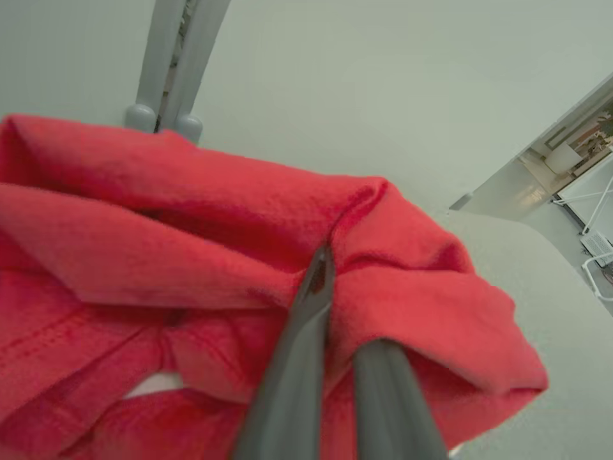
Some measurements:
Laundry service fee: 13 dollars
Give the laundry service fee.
13 dollars
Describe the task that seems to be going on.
A gripper seems to be grasping a piece of red fabric on a pale surface.
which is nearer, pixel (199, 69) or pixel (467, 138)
Pixel (199, 69)
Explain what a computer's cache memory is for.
It keeps frequently used data close to the processor so it can be accessed faster.
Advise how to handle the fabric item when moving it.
Grip a fold firmly and lift gently.
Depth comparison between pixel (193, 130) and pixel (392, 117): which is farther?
Pixel (392, 117)
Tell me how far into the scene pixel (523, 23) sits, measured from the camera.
55.0 cm
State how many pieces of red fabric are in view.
One.
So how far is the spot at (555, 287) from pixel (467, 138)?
44.0 cm
